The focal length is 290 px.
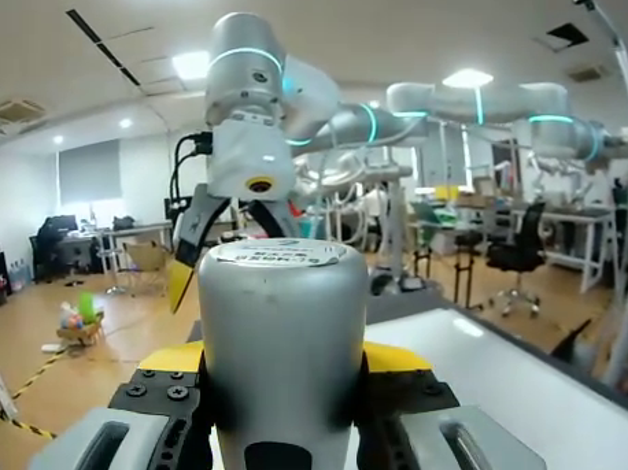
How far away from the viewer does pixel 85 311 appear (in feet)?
6.131

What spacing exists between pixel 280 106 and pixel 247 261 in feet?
0.911

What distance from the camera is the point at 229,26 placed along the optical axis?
302 millimetres

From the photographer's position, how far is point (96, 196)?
4.042 m

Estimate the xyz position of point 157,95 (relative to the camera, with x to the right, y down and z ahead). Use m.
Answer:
(-2.081, -1.873, 3.153)

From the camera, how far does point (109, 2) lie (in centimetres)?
115.5

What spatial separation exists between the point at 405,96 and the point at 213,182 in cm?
57.6

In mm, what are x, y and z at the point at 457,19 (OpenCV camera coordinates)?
(1412, -1979, 1924)

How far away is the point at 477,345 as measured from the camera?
19.08 inches

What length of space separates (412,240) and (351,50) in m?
2.196

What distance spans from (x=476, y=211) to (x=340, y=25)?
322.5 centimetres

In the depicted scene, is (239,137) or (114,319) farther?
(114,319)

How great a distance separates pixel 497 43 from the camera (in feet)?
7.179

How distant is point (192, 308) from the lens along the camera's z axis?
2767 mm

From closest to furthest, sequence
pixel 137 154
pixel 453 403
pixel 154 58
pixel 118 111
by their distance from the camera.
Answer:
pixel 453 403
pixel 154 58
pixel 118 111
pixel 137 154

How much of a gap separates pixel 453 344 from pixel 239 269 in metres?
0.574

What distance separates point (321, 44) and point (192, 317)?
3.072 meters

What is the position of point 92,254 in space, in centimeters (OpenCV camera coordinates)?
(-377.4, 38.7, 392.9)

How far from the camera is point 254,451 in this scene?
0.074m

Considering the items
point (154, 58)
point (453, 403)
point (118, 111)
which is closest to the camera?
point (453, 403)

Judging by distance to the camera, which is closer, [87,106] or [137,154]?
[87,106]

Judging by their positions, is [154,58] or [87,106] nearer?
[154,58]

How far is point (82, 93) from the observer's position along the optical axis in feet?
7.825
